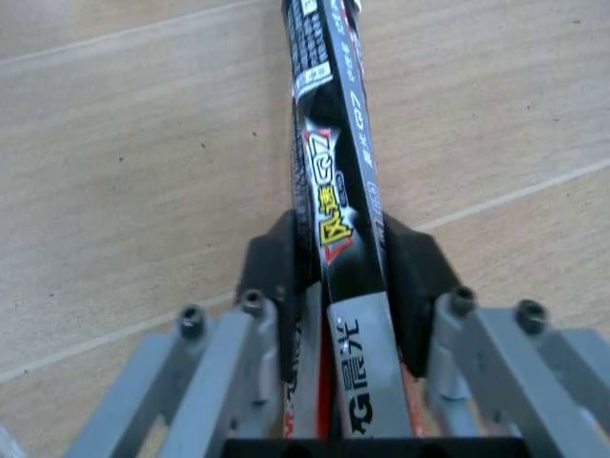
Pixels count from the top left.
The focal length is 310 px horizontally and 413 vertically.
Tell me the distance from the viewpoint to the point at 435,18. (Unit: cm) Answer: 18.0 cm
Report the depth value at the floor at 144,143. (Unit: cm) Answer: 15.7 cm
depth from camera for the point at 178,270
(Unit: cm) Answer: 13.4 cm
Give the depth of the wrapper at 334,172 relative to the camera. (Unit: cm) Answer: 11.6 cm
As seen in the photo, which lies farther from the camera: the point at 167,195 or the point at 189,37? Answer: The point at 189,37
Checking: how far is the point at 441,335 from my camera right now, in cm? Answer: 8.7 cm
